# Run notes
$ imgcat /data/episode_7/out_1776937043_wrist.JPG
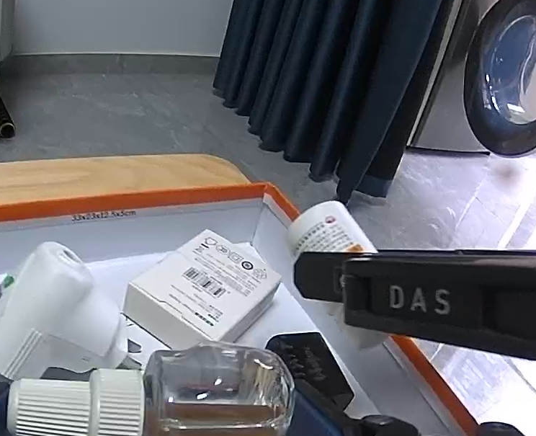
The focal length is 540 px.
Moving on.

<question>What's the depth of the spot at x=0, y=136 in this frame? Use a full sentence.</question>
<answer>The distance between the camera and the spot at x=0, y=136 comes out to 45.3 inches.</answer>
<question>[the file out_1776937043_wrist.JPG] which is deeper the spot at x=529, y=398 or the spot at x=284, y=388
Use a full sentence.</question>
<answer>Looking at the spot at x=529, y=398 and the spot at x=284, y=388, the one further back is the spot at x=529, y=398.</answer>
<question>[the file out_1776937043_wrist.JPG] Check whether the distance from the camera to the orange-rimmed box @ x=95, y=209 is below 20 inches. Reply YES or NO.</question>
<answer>YES</answer>
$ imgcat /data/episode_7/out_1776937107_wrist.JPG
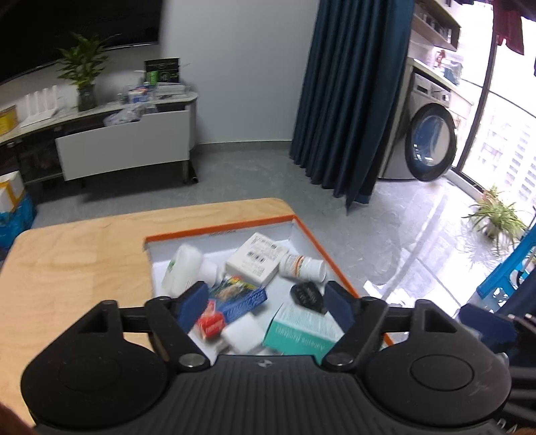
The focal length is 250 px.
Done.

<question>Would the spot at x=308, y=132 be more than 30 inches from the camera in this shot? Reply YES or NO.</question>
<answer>YES</answer>
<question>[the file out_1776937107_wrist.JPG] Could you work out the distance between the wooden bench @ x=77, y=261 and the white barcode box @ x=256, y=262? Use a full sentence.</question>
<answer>In the real scene, the wooden bench @ x=77, y=261 and the white barcode box @ x=256, y=262 are separated by 11.4 inches, point to point.</answer>
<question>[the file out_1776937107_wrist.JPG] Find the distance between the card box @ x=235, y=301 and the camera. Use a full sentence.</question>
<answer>The estimated depth of the card box @ x=235, y=301 from the camera is 10.4 inches.</answer>
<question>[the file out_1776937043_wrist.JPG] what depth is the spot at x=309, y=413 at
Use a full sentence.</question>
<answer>The distance between the lens and the spot at x=309, y=413 is 4.9 inches.</answer>
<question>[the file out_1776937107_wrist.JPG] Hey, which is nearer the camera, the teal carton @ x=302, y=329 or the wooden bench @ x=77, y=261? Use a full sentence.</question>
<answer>The teal carton @ x=302, y=329 and the wooden bench @ x=77, y=261 differ in depth, and the closer of them is the teal carton.</answer>
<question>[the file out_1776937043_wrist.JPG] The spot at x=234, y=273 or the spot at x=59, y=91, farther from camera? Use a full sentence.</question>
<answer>Between the spot at x=234, y=273 and the spot at x=59, y=91, the object deeper in the scene is the spot at x=59, y=91.</answer>
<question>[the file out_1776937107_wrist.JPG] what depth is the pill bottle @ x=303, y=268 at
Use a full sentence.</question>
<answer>The pill bottle @ x=303, y=268 lies at roughly 12.6 inches from the camera.</answer>
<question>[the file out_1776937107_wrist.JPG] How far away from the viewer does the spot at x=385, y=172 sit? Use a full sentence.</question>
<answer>The spot at x=385, y=172 sits 63.2 inches from the camera.</answer>
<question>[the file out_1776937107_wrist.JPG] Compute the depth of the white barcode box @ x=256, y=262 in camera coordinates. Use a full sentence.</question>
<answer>The distance from the camera to the white barcode box @ x=256, y=262 is 13.0 inches.</answer>
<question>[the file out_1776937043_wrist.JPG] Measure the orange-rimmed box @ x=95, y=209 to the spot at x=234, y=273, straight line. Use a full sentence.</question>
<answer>The vector from the orange-rimmed box @ x=95, y=209 to the spot at x=234, y=273 has a length of 3.5 inches.</answer>
